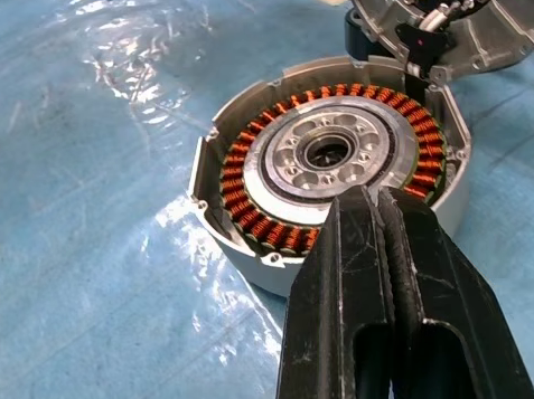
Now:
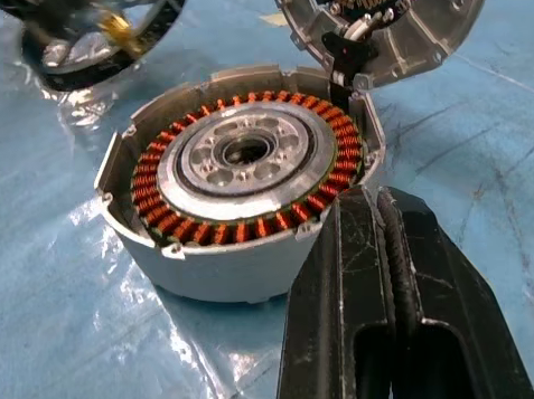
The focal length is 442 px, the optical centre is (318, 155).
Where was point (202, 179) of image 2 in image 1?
[288, 182]
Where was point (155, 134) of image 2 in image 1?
[235, 135]
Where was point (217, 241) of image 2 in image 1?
[310, 247]
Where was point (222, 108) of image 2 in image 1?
[297, 105]
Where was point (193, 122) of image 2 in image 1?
[270, 121]
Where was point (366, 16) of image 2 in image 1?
[443, 5]
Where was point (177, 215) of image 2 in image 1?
[268, 219]
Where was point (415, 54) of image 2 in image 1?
[499, 45]
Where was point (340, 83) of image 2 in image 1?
[416, 74]
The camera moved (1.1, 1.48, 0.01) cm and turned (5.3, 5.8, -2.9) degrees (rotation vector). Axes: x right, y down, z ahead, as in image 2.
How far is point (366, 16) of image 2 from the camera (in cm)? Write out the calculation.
Same point in image 1: (443, 5)
Lens distortion: small
Corrected for the turn = (443, 5) rotated by (-5.3, -5.8, 2.9) degrees = (399, 57)
Shift in y = 57 - 16 = 41 px
Pixels from centre = 57 - 155 = -98 px
Depth = (focal length · move down - pixels from centre · move ahead) / shift = (442 · 1.48 - (-98) · 0.01) / 41 = (654.16 - (-0.98)) / 41 = 655.14 / 41 = 16.0 cm
